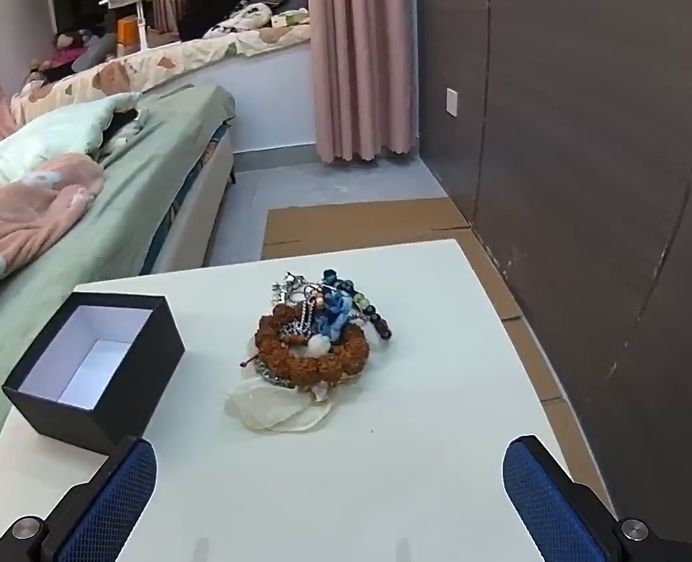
the surface at (421, 115) or the surface at (470, 7) in front: The surface at (470, 7)
estimated depth of the surface at (573, 290): 74.0 cm
the surface at (476, 515) distance to camera: 20.2 cm
line length the surface at (367, 216) to the surface at (421, 115): 64.0 cm
estimated 3D distance, the surface at (470, 7) to the surface at (274, 404): 121.4 cm
the surface at (476, 515) distance from the surface at (225, 447): 16.6 cm
farther of the surface at (225, 447) and the surface at (367, 216): The surface at (367, 216)
estimated depth of the surface at (274, 404): 27.0 cm
